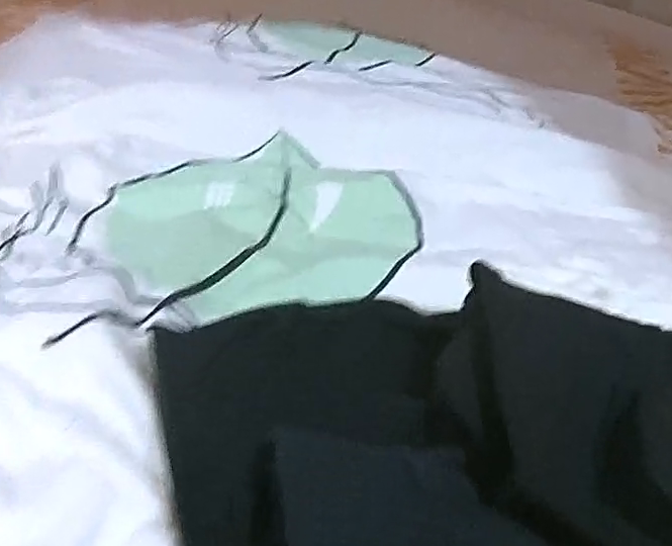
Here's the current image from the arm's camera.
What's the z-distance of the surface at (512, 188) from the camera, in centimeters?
59.3
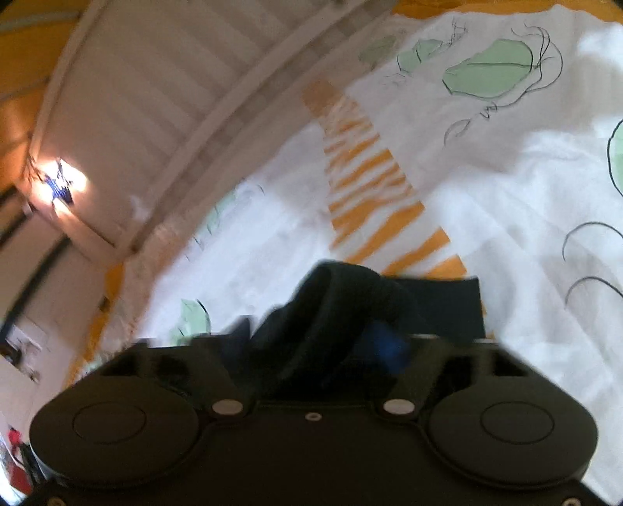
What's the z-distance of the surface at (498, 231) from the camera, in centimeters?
14.9
